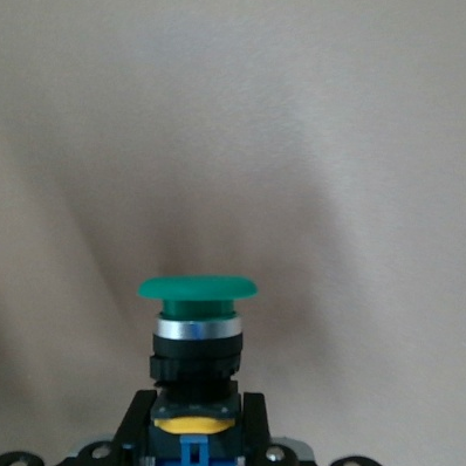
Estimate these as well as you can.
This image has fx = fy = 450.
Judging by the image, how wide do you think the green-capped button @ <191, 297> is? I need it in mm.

13 mm

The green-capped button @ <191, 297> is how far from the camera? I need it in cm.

13.3 cm

